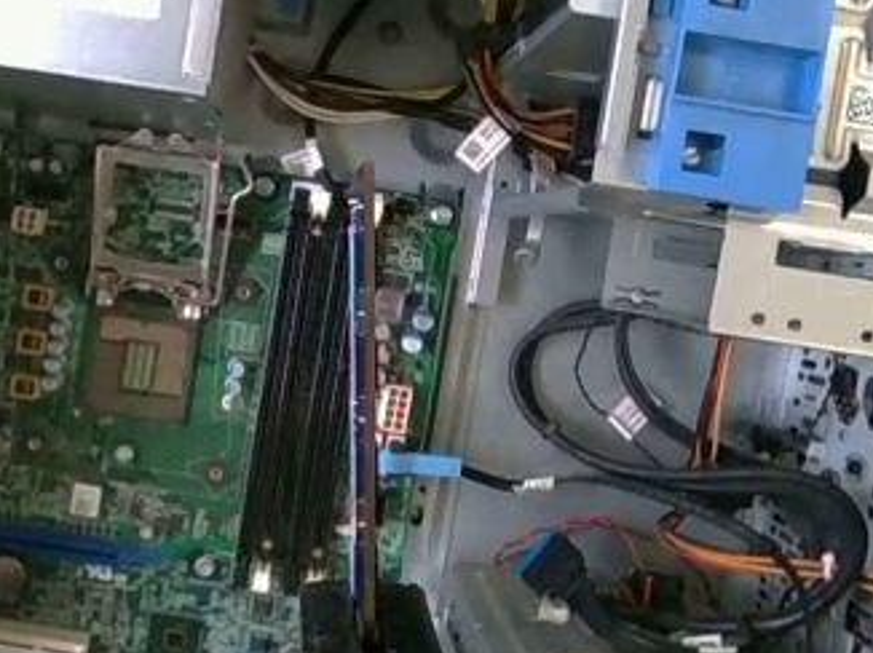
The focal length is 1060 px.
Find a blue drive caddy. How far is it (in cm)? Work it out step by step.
Pixel: (745, 38)
Opposite edges: (648, 29), (822, 58)
Size in pixels = √((822 − 648)² + (58 − 29)²) = 176 px
Real size ≈ 4.6 cm
Depth = focal length × real size ÷ size in pixels = 1060 × 4.6 ÷ 176 = 27.7 cm
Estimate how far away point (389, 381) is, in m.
0.425
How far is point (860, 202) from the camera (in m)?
0.280
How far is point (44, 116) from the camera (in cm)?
42.4
